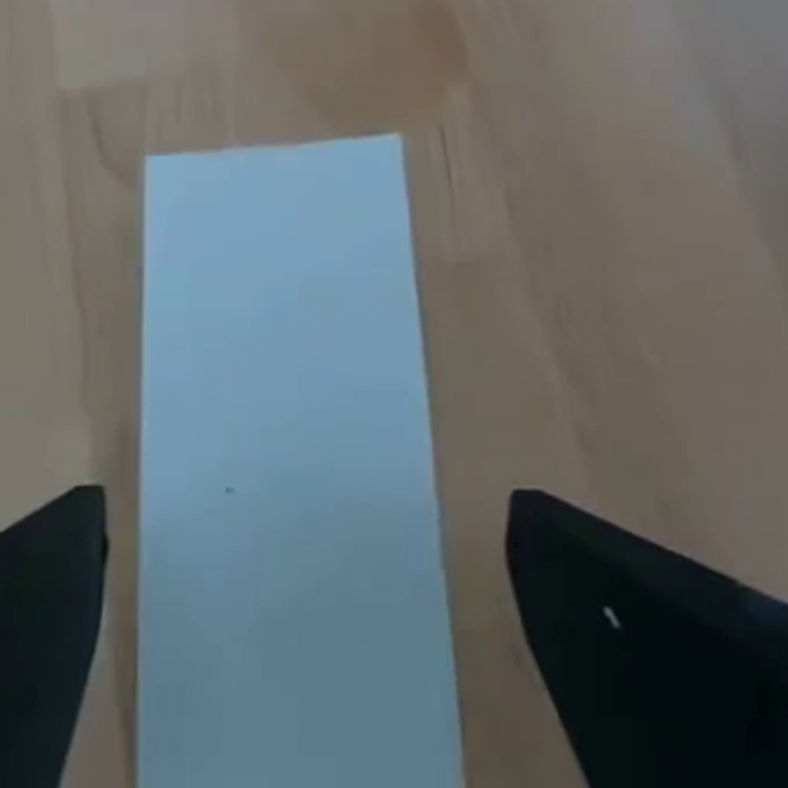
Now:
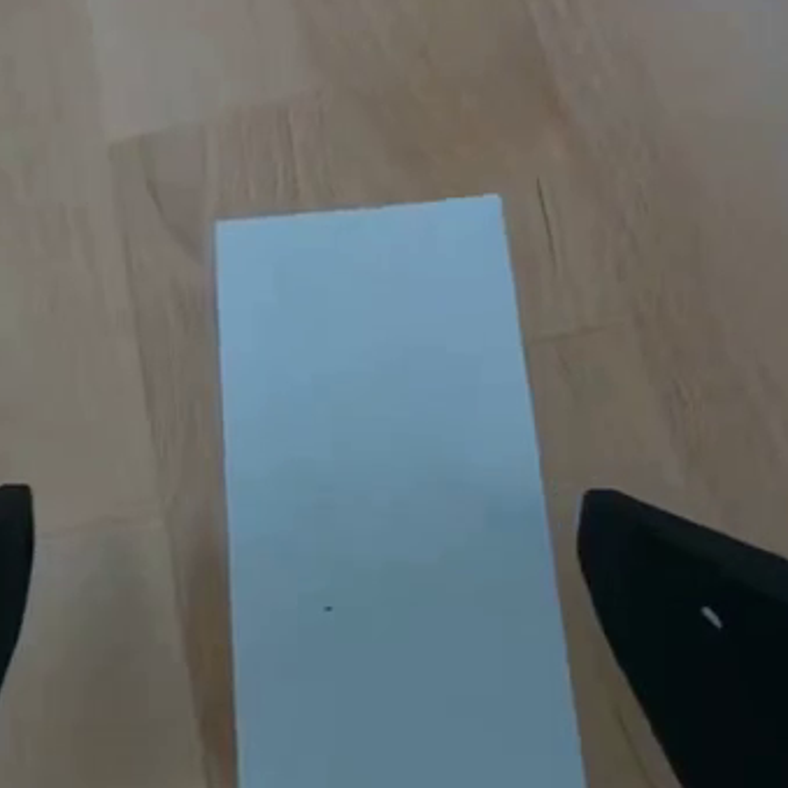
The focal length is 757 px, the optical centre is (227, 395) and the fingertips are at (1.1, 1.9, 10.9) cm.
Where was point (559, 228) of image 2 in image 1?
[455, 165]
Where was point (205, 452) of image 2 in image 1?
[127, 364]
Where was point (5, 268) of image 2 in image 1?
out of view
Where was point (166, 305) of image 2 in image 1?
[98, 229]
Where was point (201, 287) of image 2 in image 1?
[130, 210]
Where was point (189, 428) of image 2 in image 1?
[114, 342]
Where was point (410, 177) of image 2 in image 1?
[323, 117]
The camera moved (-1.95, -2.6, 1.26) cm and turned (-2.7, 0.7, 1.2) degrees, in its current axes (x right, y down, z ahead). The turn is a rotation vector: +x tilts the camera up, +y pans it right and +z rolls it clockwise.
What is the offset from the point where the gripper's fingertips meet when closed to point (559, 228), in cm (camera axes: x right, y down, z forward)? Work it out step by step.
Same point in image 1: (455, 165)
Lens distortion: small
Corrected for the turn = (455, 165) rotated by (2.7, -0.7, -1.2) degrees = (443, 122)
Parallax in x = 443 − 559 = -116 px
Pixels from centre = 443 − 227 = 216 px
Depth = (focal length × move right − pixels from centre × move ahead) ÷ parallax = (757 × (-1.95) − 216 × 1.26) ÷ (-116) = (-1476.15 − 272.16) ÷ (-116) = -1748.31 ÷ (-116) = 15.1 cm
Right of the camera = (x − centre x) × depth ÷ focal length = (559 − 227) × 15.1 ÷ 757 = 6.6 cm
Down from the camera = (y − centre y) × depth ÷ focal length = (228 − 395) × 15.1 ÷ 757 = -3.3 cm
From the fingertips = (right, down, depth) − fingertips = (6.6, -3.3, 15.1) − (1.1, 1.9, 10.9) = (5.5, -5.2, 4.2) cm
Between the fingers? no
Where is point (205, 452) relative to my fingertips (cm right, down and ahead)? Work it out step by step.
Same point in image 1: (127, 364)
Lens distortion: small
Corrected for the turn = (127, 364) rotated by (2.7, -0.7, -1.2) degrees = (116, 330)
Parallax in y = 330 − 452 = -122 px
Pixels from centre = 330 − 395 = -65 px
Depth = (focal length × move down − pixels from centre × move ahead) ÷ parallax = (757 × (-2.6) − (-65) × 1.26) ÷ (-122) = (-1968.2 − (-81.9)) ÷ (-122) = -1886.3 ÷ (-122) = 15.5 cm
Right of the camera = (x − centre x) × depth ÷ focal length = (205 − 227) × 15.5 ÷ 757 = -0.5 cm
Down from the camera = (y − centre y) × depth ÷ focal length = (452 − 395) × 15.5 ÷ 757 = 1.2 cm
From the fingertips = (right, down, depth) − fingertips = (-0.5, 1.2, 15.5) − (1.1, 1.9, 10.9) = (-1.6, -0.7, 4.6) cm
Between the fingers? no
